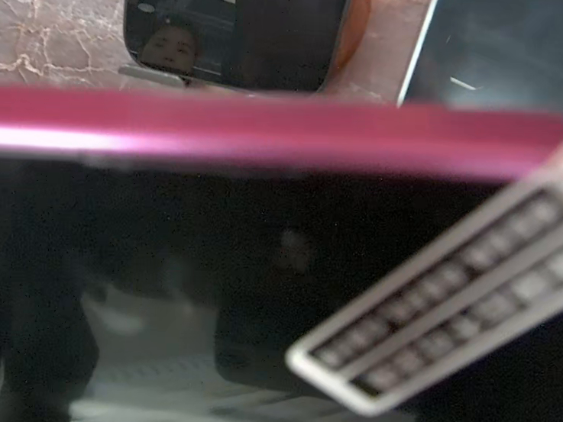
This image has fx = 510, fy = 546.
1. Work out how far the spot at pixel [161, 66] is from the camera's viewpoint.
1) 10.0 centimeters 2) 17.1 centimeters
2
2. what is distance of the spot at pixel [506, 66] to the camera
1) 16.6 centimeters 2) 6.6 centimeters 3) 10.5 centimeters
3
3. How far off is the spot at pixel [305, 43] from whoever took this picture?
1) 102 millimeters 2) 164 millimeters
2
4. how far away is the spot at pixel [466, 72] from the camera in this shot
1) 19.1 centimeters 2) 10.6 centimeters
2
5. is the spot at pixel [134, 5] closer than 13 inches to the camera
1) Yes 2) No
1
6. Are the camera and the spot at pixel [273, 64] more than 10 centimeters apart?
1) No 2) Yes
2
